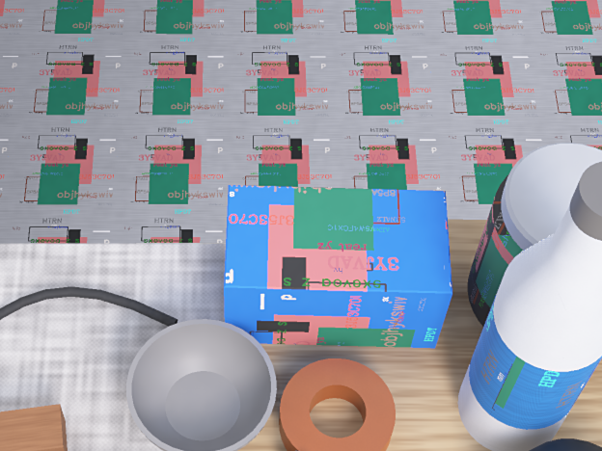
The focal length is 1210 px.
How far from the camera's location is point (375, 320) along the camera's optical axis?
693 millimetres

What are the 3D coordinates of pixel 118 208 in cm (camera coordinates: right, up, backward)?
(-27.7, 2.6, -183.0)

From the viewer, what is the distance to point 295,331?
705 mm

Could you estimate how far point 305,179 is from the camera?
187.2cm

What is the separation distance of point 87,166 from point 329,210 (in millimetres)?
1232

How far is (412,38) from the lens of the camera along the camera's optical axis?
202.9 centimetres

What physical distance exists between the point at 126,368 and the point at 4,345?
0.246 ft

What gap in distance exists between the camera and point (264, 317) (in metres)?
0.690

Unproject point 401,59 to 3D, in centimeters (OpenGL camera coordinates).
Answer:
(16.6, 27.5, -200.4)

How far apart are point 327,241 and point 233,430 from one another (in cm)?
12.0

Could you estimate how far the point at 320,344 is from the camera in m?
0.720

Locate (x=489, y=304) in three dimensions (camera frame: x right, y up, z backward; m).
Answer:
(0.109, -0.045, -0.704)

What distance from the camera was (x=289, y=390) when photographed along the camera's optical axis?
68.5 centimetres

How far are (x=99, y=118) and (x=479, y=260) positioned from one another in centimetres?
130.1

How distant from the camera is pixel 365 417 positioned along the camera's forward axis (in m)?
0.686

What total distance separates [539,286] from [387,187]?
1313 mm

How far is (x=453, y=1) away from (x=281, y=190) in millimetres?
1454

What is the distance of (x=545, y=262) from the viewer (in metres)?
0.556
